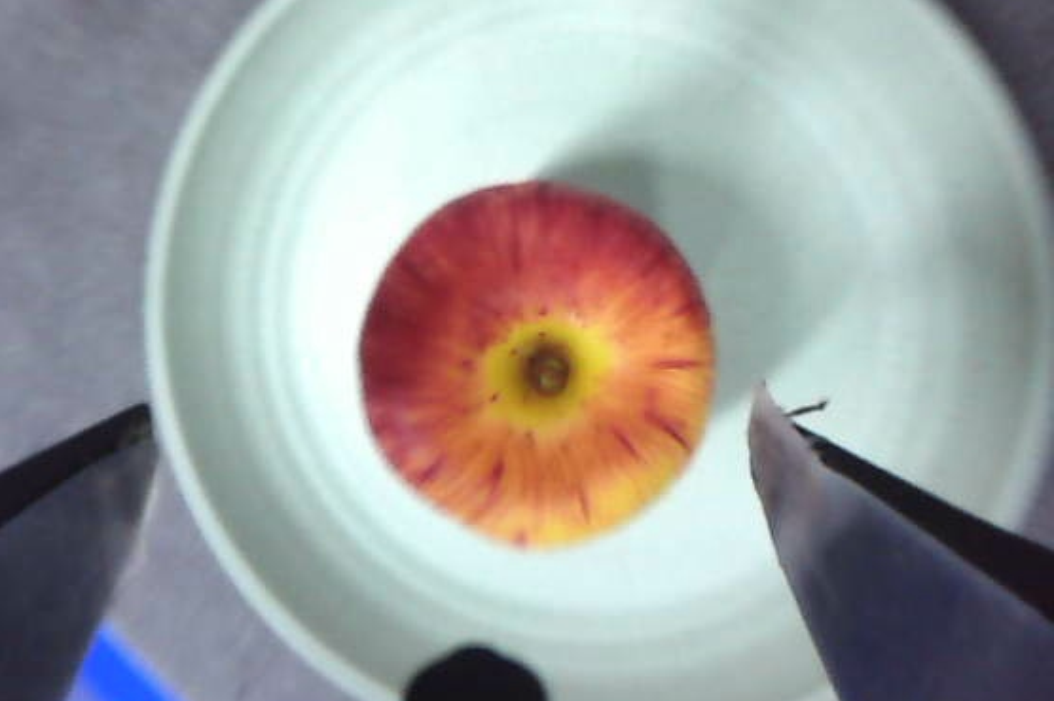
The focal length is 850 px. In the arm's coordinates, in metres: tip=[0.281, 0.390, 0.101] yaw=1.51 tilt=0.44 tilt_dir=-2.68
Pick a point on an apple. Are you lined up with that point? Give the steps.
Apple: pixel (537, 362)
Where the gripper would land: (487, 408)
Gap right in the image ≈ 0.009 m
Gap up in the image ≈ 0.009 m
Image right, in the arm's axes = (cos(yaw), sin(yaw)) = (cos(1.51), sin(1.51)) = (0.061, 0.998)
Image up, in the arm's axes = (-sin(yaw), cos(yaw)) = (-0.998, 0.061)
Move = gap right * image right + gap up * image up = 0.009 * (0.061, 0.998) + 0.009 * (-0.998, 0.061) = (-0.008, 0.010) m
Target = tip + move = (0.281, 0.390) + (-0.008, 0.010) = (0.273, 0.400) m
Distance to move = sqrt((-0.008)^2 + 0.010^2) = 0.013 m
Lined up (within 0.02 m)? 0.013 < 0.02, so yes
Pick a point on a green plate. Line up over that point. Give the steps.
Green plate: pixel (317, 97)
Where the gripper would land: (487, 408)
Gap right in the image ≈ -0.053 m
Gap up in the image ≈ 0.068 m
Image right, in the arm's axes = (cos(yaw), sin(yaw)) = (cos(1.51), sin(1.51)) = (0.061, 0.998)
Image up, in the arm's axes = (-sin(yaw), cos(yaw)) = (-0.998, 0.061)
Move = gap right * image right + gap up * image up = -0.053 * (0.061, 0.998) + 0.068 * (-0.998, 0.061) = (-0.071, -0.049) m
Target = tip + move = (0.281, 0.390) + (-0.071, -0.049) = (0.210, 0.341) m
Distance to move = sqrt((-0.071)^2 + (-0.049)^2) = 0.086 m
Lined up already (within 0.02 m)? 0.086 >= 0.02, so no
